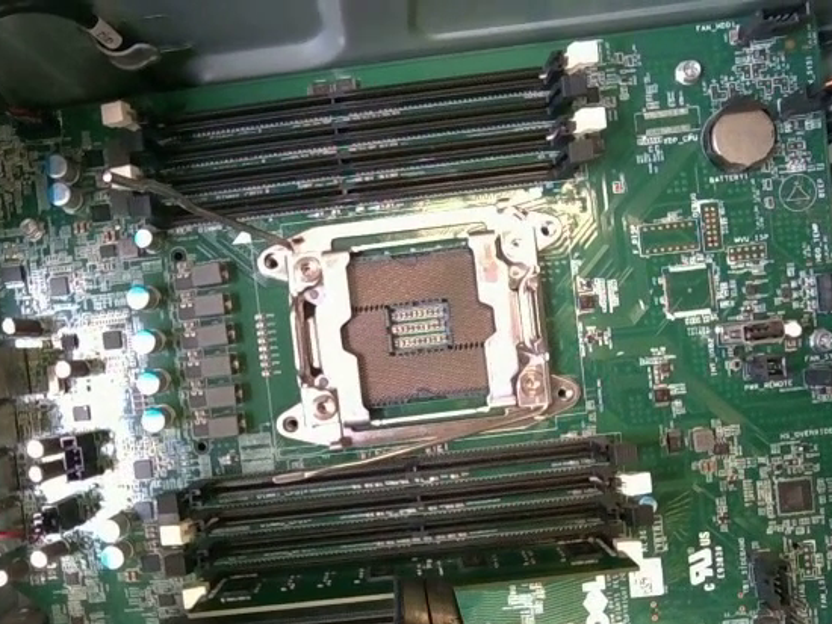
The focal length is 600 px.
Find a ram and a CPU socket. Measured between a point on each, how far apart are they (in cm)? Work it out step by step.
Ram: pixel (297, 586), depth ≈ 19.0 cm
CPU socket: pixel (418, 324), depth ≈ 20.3 cm
Gap across the image ≈ 9.4 cm
Depth gap = 20.3 − 19.0 = 1.3 cm
Distance = √(gap across the image² + depth gap²) = √(9.4² + 1.3²) = 9.5 cm
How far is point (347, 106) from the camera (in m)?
0.200
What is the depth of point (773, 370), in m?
0.192
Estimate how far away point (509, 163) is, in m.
0.198
